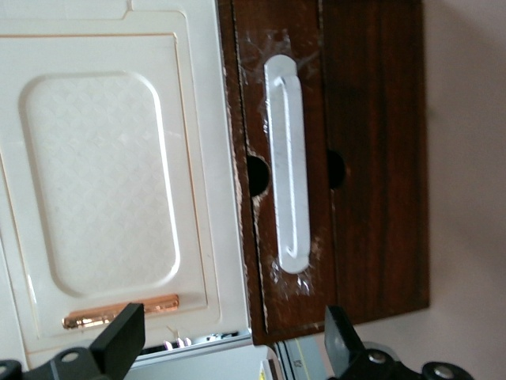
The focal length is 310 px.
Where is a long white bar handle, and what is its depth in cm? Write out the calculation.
Location: (285, 163)
Edge pixels: (281, 54), (296, 273)
Apparent size = sqrt((296 - 281)**2 + (273 - 54)**2) = 220 px
Actual size ~ 20.7 cm
Distance = focal length * actual size / apparent size = 310 * 20.7 / 220 = 29.2 cm
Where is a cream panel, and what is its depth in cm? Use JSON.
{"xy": [103, 182], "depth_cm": 28.1}
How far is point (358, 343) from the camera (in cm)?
11.3
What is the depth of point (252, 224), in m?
0.296
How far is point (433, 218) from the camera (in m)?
0.336
